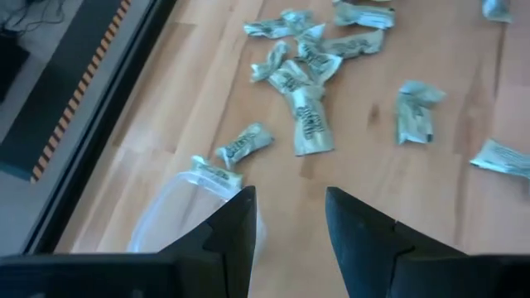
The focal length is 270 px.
What side-to-side motion aligns the claw with the green packet at (254, 139)? Use a full sentence.
Taken left-right from the claw, the green packet at (254, 139) is located 2.2 centimeters to the left.
How much does the wrist need to advance for the fingertips to be even with the green packet at (254, 139)? Use a full sentence.
Along where the gripper points, the separation between its tips and the green packet at (254, 139) is 13.2 centimeters.
